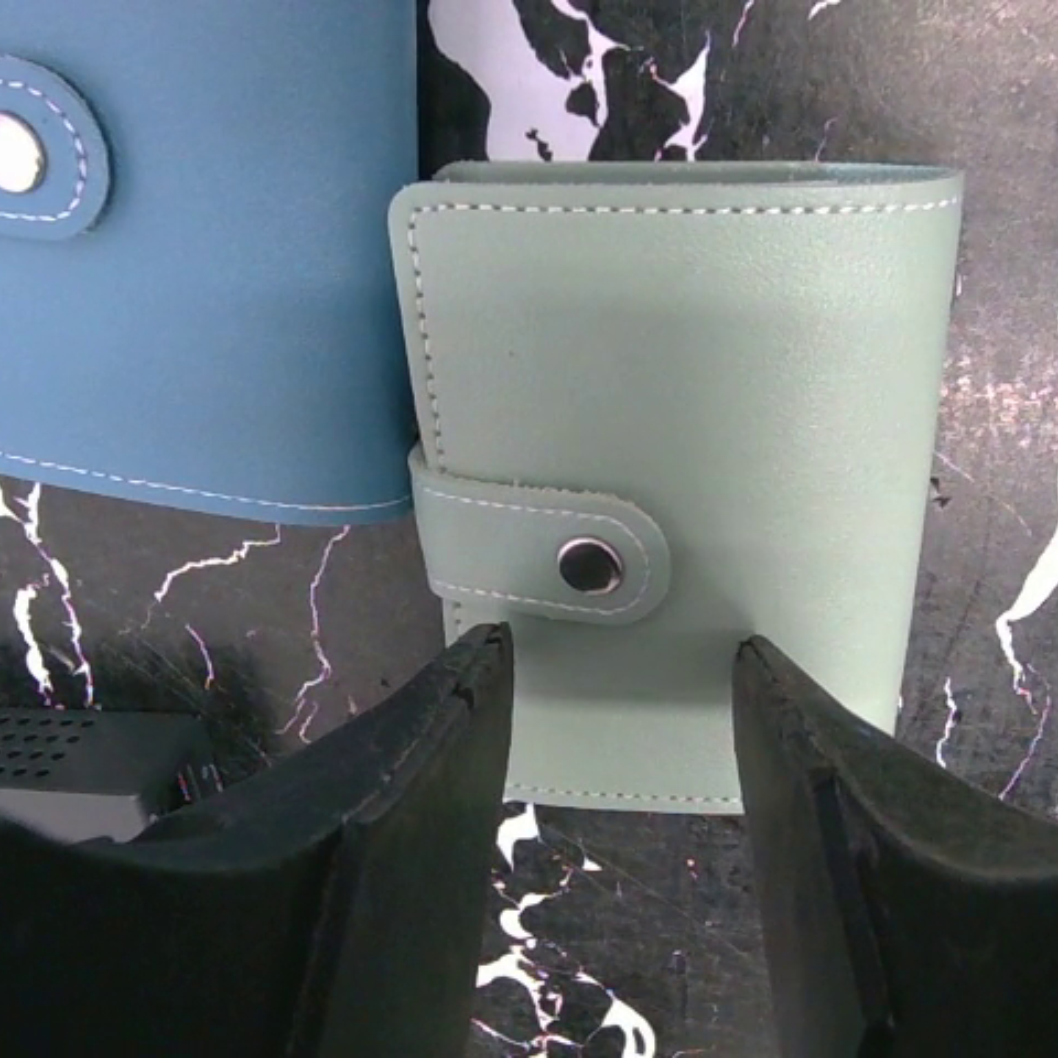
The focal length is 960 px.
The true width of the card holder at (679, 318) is 75 millimetres.
